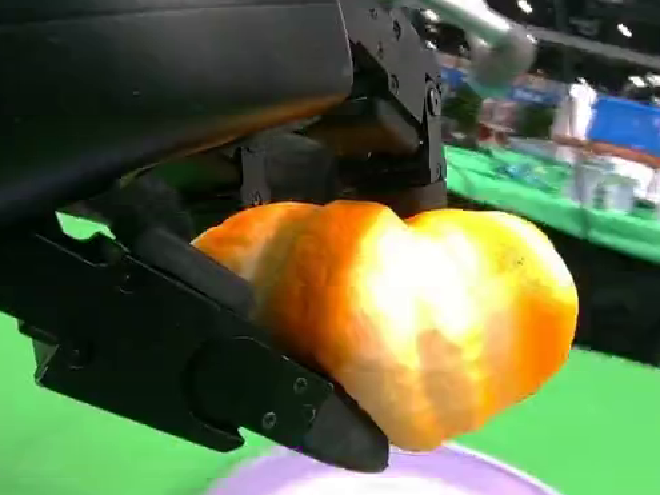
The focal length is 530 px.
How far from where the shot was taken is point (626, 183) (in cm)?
78.7

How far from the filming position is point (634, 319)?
0.79 m

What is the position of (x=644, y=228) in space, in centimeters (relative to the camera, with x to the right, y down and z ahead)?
(47.2, -2.8, 75.6)

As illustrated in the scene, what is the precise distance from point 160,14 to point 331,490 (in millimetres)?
220

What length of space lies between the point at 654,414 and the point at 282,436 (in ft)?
1.26

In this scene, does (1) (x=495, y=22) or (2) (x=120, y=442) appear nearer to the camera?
(2) (x=120, y=442)

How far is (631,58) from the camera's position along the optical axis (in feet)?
12.42

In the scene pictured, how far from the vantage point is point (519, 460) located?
0.951 feet

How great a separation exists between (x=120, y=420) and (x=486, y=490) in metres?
0.18

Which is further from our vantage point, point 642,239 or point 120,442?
point 642,239

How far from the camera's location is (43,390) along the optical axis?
0.28 meters

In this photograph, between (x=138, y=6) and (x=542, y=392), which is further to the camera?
(x=542, y=392)

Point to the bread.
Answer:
(410, 310)

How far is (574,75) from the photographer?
12.772 ft

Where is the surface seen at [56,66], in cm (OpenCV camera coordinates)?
(-2.9, -1.9, 5.7)

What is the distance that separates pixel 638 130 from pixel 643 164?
6.1 cm

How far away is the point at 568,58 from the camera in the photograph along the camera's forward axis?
3.88 m

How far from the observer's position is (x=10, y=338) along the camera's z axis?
31.6 cm
